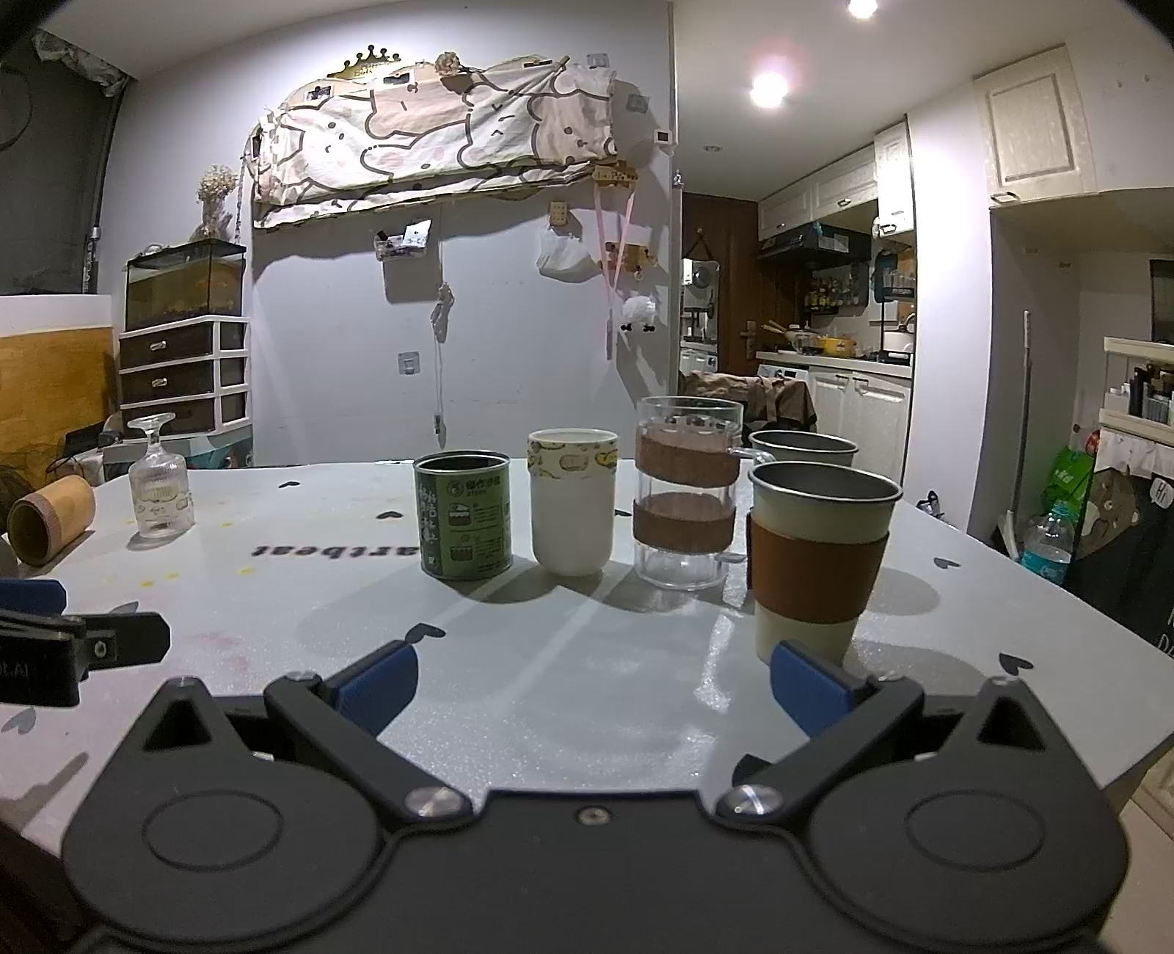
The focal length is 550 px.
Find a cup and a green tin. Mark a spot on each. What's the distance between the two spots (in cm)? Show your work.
Cup: pixel (572, 461), depth ≈ 36.0 cm
Green tin: pixel (462, 488), depth ≈ 36.7 cm
Gap in the image plane ≈ 7.8 cm
Depth gap = 36.7 - 36.0 = 0.7 cm
Distance = √(gap in the image plane² + depth gap²) = √(7.8² + 0.7²) = 7.8 cm
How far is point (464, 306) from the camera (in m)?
1.24
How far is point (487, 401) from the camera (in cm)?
131.5
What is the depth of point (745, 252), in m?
3.20
